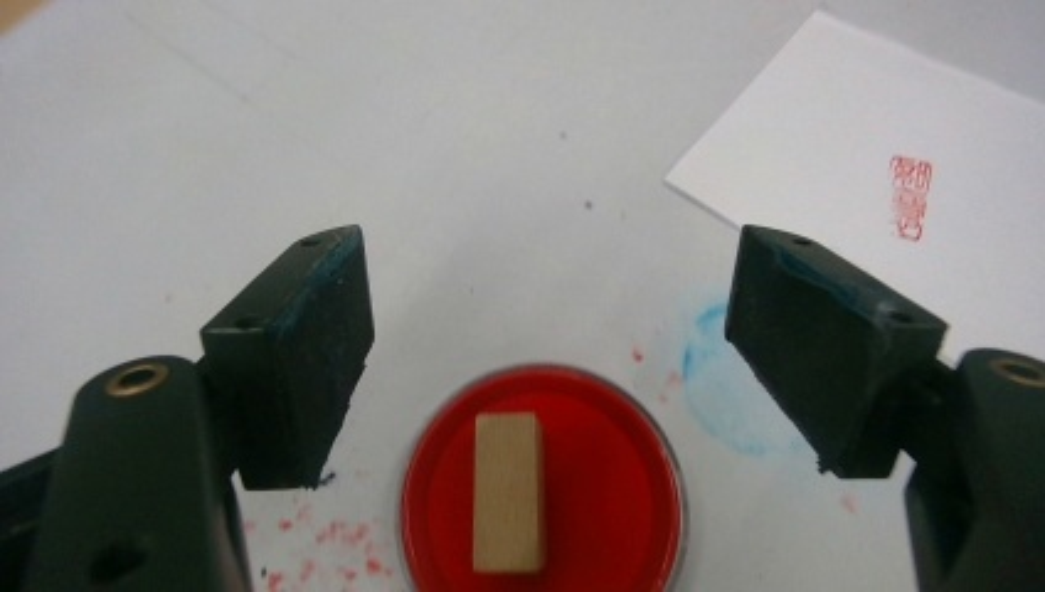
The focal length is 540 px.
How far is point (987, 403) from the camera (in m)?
0.064
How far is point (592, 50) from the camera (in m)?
0.227
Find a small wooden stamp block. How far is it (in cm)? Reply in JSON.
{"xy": [508, 489], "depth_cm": 12.5}
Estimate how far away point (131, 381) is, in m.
0.071
